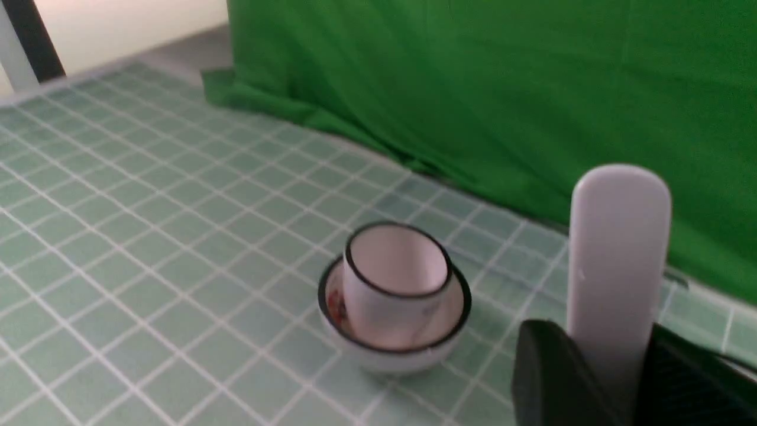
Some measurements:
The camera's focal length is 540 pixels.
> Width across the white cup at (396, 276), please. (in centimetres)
7.3cm
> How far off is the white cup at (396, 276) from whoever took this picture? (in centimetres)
40.9cm
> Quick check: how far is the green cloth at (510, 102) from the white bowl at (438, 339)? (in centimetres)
27.7cm
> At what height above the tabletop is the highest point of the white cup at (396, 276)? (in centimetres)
8.9cm
